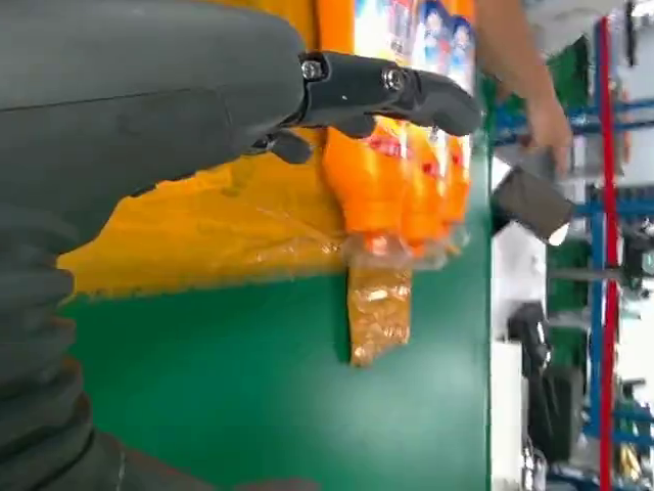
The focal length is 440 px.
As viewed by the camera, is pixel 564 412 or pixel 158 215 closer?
pixel 158 215

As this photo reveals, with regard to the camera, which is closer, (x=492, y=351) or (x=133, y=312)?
(x=133, y=312)

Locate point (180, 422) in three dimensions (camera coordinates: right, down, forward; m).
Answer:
(-0.094, 0.115, 0.291)

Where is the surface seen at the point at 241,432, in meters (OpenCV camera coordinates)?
(-0.063, 0.140, 0.333)

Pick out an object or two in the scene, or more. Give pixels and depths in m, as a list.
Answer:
- sheet [204, 215]: 0.304 m

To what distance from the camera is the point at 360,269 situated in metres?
0.448

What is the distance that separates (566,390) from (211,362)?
3.358 ft

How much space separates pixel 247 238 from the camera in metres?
0.336

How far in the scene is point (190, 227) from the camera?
0.972 feet

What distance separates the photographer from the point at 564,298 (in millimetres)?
2318

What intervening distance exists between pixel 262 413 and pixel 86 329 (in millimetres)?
157

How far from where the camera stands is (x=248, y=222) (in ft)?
1.098

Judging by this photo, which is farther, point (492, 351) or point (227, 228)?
point (492, 351)

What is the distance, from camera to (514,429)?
32.42 inches

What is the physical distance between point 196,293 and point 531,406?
0.959 meters

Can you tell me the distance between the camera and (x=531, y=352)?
0.930 m

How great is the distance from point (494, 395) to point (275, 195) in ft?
2.157

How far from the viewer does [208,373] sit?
12.23 inches
